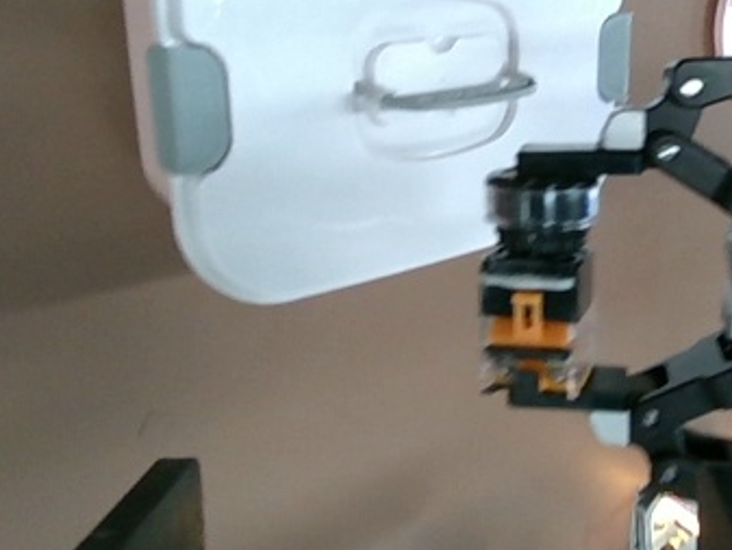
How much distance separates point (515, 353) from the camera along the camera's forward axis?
0.237 m

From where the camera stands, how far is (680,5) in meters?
0.814

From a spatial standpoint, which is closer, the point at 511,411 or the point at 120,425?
the point at 120,425

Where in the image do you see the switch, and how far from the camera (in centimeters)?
[537, 314], 23.2 centimeters

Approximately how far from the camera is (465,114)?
0.520 m

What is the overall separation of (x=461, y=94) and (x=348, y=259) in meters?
0.120

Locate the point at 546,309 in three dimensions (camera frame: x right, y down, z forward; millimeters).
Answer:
(50, 10, 230)

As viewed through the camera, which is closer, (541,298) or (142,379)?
(541,298)

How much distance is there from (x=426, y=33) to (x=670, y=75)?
27.8 cm

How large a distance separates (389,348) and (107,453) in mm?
234

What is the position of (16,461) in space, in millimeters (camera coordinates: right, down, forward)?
(-225, 120, 608)

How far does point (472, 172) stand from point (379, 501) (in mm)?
375

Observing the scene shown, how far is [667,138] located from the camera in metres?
0.225

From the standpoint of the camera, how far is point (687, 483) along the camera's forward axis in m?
0.245

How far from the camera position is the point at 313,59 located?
1.490 feet

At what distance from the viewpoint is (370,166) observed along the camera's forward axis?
0.494 m

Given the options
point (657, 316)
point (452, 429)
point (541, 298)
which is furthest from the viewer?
point (657, 316)

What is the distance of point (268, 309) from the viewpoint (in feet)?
2.201
